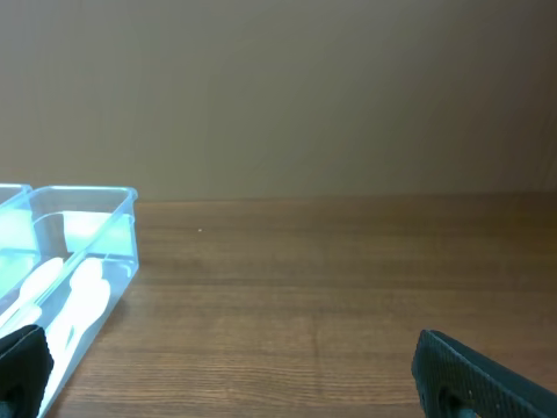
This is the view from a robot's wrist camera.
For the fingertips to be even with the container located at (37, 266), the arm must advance 32 cm.
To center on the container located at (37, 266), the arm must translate left.
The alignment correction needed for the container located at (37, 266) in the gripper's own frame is 24 cm left and 19 cm down.
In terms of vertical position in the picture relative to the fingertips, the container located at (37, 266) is further up.
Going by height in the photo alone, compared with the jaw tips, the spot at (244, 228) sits higher.
